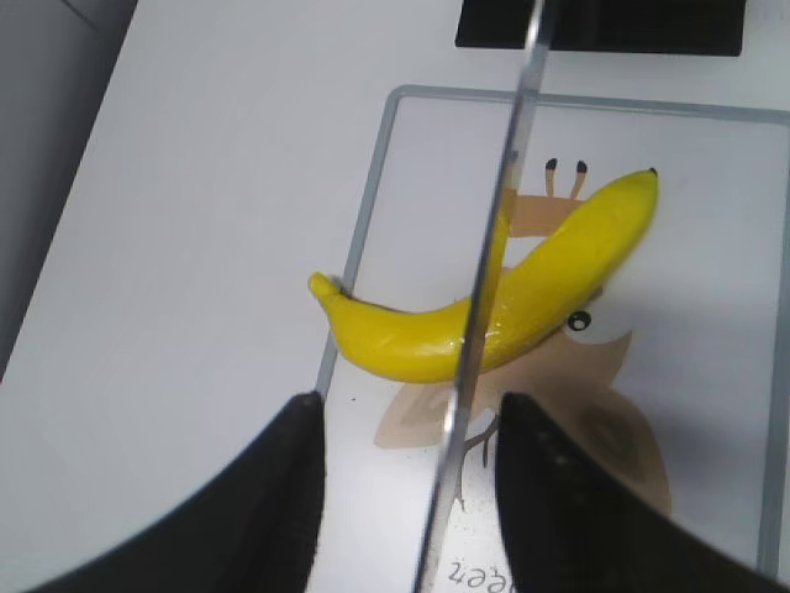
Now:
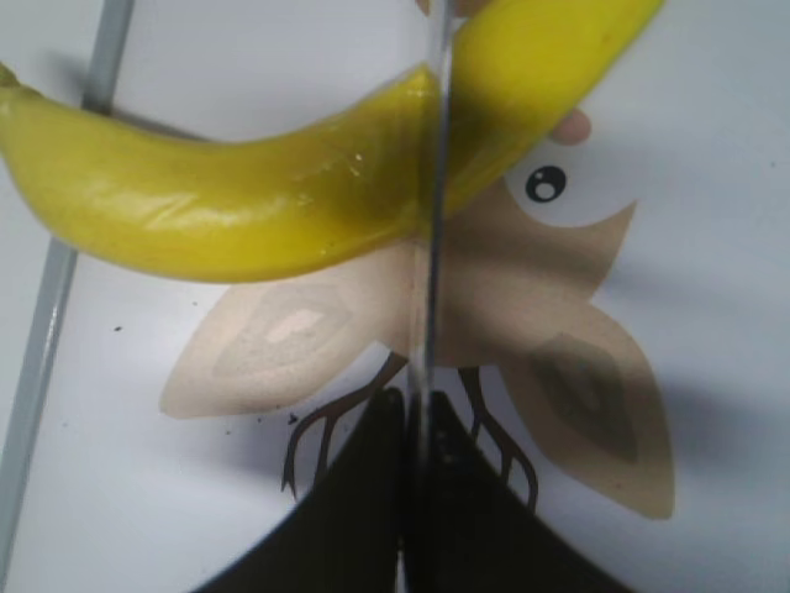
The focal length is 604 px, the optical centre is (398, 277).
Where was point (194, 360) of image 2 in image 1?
[392, 417]
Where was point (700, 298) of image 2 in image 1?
[677, 384]
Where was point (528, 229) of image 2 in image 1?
[570, 345]
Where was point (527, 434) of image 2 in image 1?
hidden
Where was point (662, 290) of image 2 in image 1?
[653, 380]
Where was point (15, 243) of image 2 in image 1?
[307, 358]
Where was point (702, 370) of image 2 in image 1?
[683, 427]
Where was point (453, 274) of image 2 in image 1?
[529, 371]
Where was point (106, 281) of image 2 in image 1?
[350, 375]
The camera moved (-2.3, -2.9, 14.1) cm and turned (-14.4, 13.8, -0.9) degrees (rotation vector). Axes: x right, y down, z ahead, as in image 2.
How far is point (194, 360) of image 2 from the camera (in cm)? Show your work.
Match in image 1: (392, 417)
Lens distortion: small
Corrected for the turn = (392, 417) rotated by (14.4, -13.8, 0.9) degrees = (244, 263)
Disparity in y = 263 − 360 = -97 px
Pixels from centre = 263 − 277 = -14 px
Depth = (focal length × move down − pixels from centre × move ahead) ÷ disparity = (604 × (-2.9) − (-14) × 14.1) ÷ (-97) = (-1751.6 − (-197.4)) ÷ (-97) = -1554.2 ÷ (-97) = 16.0 cm
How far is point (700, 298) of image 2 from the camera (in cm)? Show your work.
Match in image 1: (677, 384)
Lens distortion: small
Corrected for the turn = (677, 384) rotated by (14.4, -13.8, 0.9) degrees = (512, 231)
Disparity in x = 512 − 700 = -188 px
Pixels from centre = 512 − 398 = 114 px
Depth = (focal length × move right − pixels from centre × move ahead) ÷ disparity = (604 × (-2.3) − 114 × 14.1) ÷ (-188) = (-1389.2 − 1607.4) ÷ (-188) = -2996.6 ÷ (-188) = 15.9 cm
